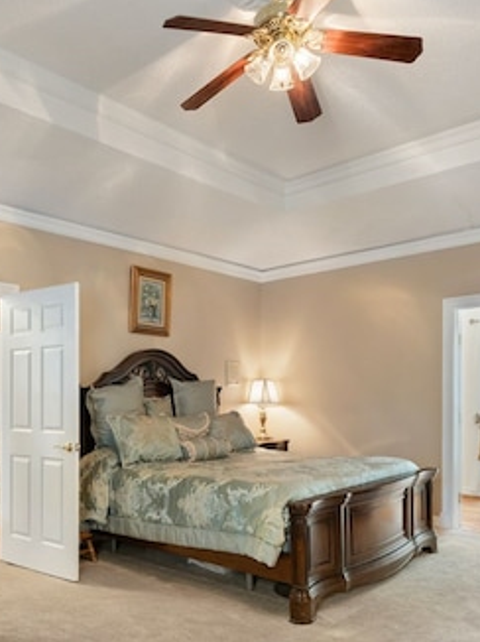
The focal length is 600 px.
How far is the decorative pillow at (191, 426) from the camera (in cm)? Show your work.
Opposite edges: (171, 423), (211, 417)
True size: about 34.4 cm
Size in the image = sqrt((211 - 171)^2 + (423 - 417)^2) = 40 px
Distance from the camera = focal length * true size / size in the image = 600 * 34.4 / 40 = 516.0 cm
